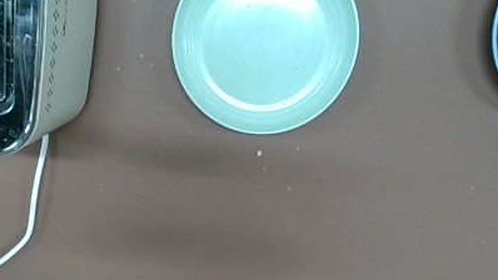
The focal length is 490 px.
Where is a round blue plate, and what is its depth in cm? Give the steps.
Location: (267, 29)
Edge pixels: (173, 36), (358, 36)
Size in pixels = 358 - 173 = 185 px
True size: about 19.7 cm
Depth = focal length * true size / size in pixels = 490 * 19.7 / 185 = 52.2 cm
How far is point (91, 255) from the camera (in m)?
0.648
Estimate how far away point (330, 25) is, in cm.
51.8
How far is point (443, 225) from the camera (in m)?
0.596
